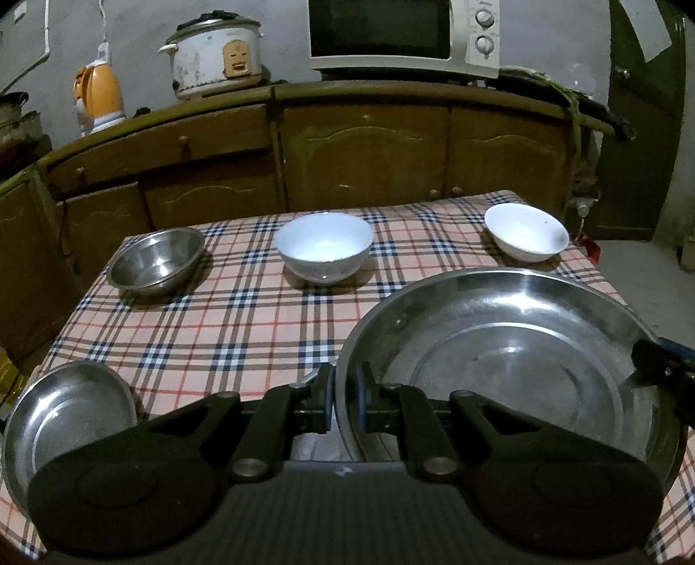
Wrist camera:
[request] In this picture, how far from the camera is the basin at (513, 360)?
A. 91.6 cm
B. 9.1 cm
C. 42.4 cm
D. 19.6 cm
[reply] D. 19.6 cm
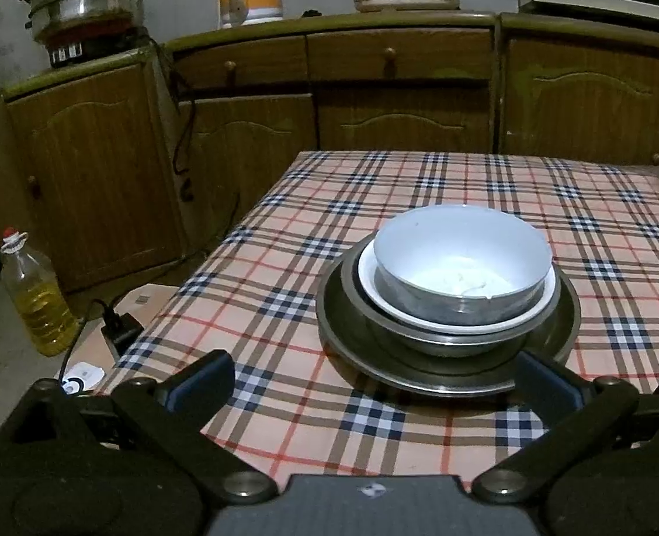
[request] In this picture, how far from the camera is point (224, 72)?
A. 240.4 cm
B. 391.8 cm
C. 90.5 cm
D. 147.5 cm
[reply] C. 90.5 cm
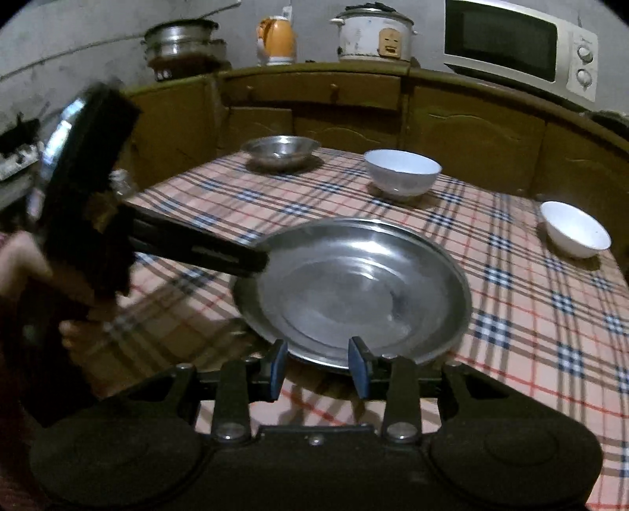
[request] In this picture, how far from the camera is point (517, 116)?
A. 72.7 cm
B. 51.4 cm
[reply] B. 51.4 cm
